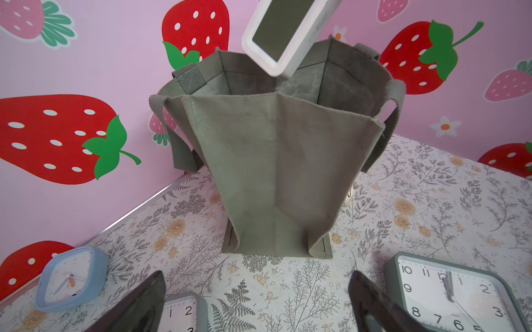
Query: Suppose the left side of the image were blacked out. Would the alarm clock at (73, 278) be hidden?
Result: Yes.
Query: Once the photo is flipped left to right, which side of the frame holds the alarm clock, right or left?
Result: Right.
